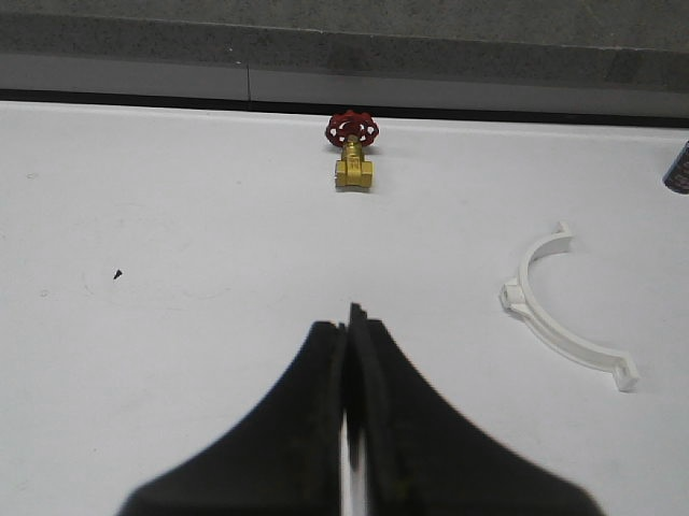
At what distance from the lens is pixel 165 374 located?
356mm

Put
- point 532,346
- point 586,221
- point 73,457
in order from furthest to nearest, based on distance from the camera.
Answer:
point 586,221
point 532,346
point 73,457

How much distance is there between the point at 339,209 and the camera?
480 millimetres

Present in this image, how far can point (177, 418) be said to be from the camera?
1.102 ft

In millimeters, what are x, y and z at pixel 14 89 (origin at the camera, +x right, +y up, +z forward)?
(-345, 151, 556)

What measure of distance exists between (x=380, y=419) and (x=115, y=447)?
29.9 cm

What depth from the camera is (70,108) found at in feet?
1.813

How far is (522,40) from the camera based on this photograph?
517 millimetres

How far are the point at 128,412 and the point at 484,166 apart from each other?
1.274ft

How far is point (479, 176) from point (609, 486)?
29.2cm

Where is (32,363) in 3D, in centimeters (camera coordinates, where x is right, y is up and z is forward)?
(-20.8, -8.6, 35.4)

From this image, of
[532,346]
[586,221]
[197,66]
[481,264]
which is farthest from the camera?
[197,66]

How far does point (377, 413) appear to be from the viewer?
0.081 meters

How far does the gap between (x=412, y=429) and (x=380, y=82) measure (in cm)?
51.6

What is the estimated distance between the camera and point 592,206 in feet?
1.656

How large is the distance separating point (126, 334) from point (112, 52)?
0.975 feet

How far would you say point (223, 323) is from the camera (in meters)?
0.387

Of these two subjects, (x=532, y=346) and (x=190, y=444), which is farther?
(x=532, y=346)

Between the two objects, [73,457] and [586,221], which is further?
[586,221]

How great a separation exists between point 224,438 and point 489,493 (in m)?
0.035

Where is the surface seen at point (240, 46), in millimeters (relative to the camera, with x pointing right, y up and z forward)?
(-102, 183, 517)

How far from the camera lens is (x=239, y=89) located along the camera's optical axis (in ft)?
1.838

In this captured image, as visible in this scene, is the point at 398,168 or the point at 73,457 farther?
the point at 398,168
